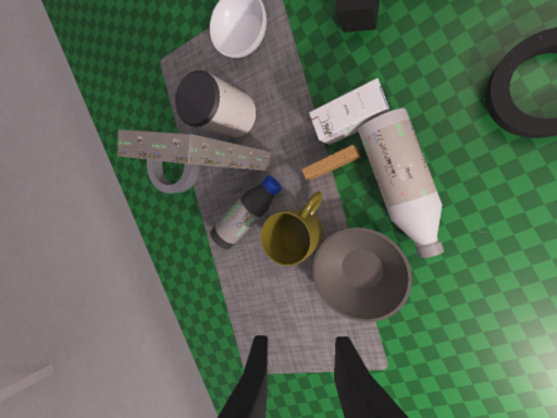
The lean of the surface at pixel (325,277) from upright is 44°.
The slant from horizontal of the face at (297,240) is 0°.
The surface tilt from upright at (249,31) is 90°.
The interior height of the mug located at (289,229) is 6.5 centimetres.
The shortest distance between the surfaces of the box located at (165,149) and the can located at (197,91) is 1.9 centimetres.
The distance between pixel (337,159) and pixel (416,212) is 11.9 centimetres.
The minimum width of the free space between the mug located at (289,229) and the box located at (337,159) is 2.3 centimetres.
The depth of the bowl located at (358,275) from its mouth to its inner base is 3.3 centimetres.
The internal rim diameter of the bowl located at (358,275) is 12.3 centimetres.
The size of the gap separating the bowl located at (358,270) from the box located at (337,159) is 8.5 centimetres.
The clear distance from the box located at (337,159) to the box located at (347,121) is 2.1 centimetres.
